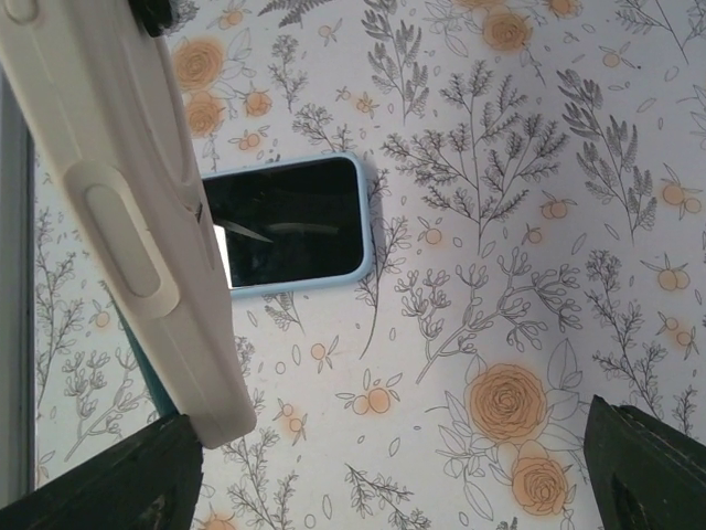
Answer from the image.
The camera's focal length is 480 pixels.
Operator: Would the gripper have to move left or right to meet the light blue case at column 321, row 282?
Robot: left
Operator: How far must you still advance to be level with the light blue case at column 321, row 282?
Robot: approx. 160mm
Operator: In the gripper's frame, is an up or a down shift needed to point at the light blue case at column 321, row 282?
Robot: down
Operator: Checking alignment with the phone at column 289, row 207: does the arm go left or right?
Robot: left
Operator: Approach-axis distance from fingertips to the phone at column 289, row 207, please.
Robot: approx. 185mm
